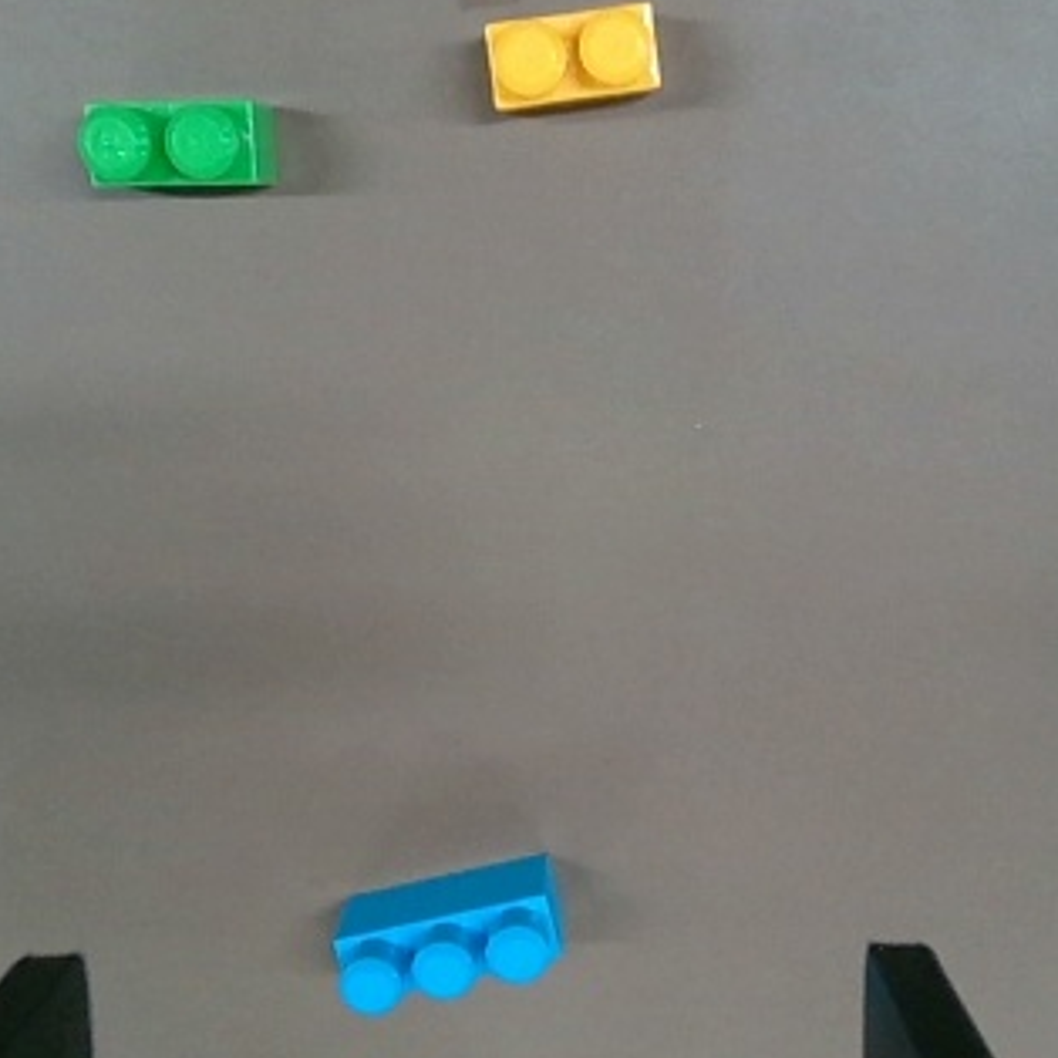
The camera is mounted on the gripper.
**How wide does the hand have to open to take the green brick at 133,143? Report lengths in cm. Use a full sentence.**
To grasp the green brick at 133,143, the gripper must open about 3.0 cm.

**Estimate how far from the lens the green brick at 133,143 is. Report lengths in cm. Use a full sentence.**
The green brick at 133,143 is at a depth of 47.2 cm.

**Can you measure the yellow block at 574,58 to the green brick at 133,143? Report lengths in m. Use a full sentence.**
The actual distance between the yellow block at 574,58 and the green brick at 133,143 is close to 0.164 m.

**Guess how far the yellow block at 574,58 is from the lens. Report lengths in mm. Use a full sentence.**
Measured from the camera, the yellow block at 574,58 is 486 mm away.

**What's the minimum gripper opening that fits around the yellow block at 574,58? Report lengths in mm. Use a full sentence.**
The width across the yellow block at 574,58 works out to 33 mm.

